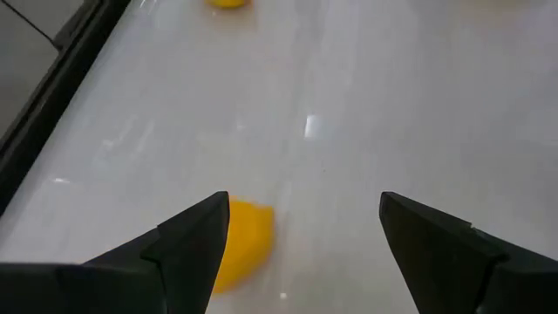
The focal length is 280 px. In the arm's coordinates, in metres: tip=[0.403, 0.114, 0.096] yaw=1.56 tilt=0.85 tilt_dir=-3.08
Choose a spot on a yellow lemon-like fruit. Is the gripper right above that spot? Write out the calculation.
Yellow lemon-like fruit: at (248, 245)
Where the gripper would land: (308, 254)
Gap right in the image ≈ -0.036 m
Gap up in the image ≈ 0.001 m
Image right, in the arm's axes = (cos(yaw), sin(yaw)) = (cos(1.56), sin(1.56)) = (0.011, 1.000)
Image up, in the arm's axes = (-sin(yaw), cos(yaw)) = (-1.000, 0.011)
Move = gap right × image right + gap up × image up = -0.036 × (0.011, 1.000) + 0.001 × (-1.000, 0.011) = (-0.001, -0.036) m
Goal = tip + move = (0.403, 0.114) + (-0.001, -0.036) = (0.402, 0.078) m
Distance to move = √((-0.001)² + (-0.036)²) = 0.036 m
Lined up (within 0.02 m)? 0.036 ≥ 0.02, so no
